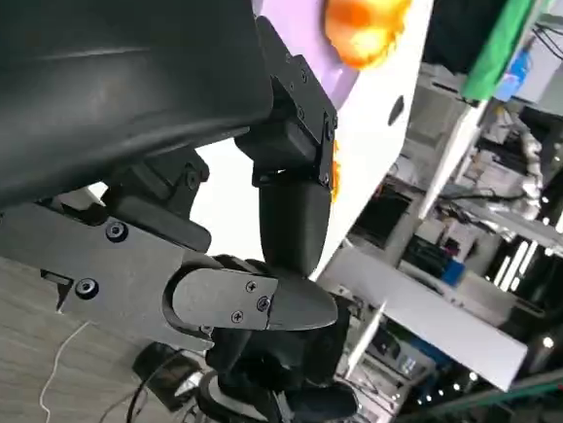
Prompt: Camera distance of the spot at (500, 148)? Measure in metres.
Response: about 2.682 m

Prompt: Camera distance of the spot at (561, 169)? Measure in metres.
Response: about 4.663 m

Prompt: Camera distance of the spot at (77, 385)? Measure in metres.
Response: about 1.483 m

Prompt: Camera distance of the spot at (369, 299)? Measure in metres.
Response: about 3.175 m

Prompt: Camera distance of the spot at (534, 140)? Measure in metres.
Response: about 2.097 m

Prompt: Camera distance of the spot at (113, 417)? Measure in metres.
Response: about 1.835 m

